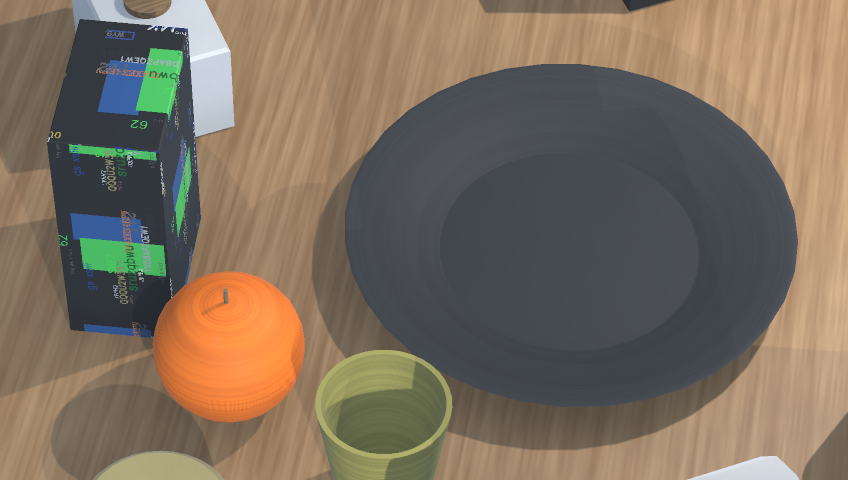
1. In this picture, how far from the camera is the box seen at x=125, y=175?
1.56 metres
2. Camera-to-plate seen at x=571, y=235 range?
1.72 metres
3. is the camera less than 0.9 metres away from the cup seen at x=383, y=416
no
4. Along the viewing direction, how far away is pixel x=747, y=221?
1.71 metres
5. Depth estimate for pixel x=406, y=441, please.
1.60 metres
6. What's the camera depth reading for pixel x=6, y=189?
1.74 metres
7. Distance between the cup seen at x=383, y=416 and the plate seen at x=571, y=235 please
0.19 metres
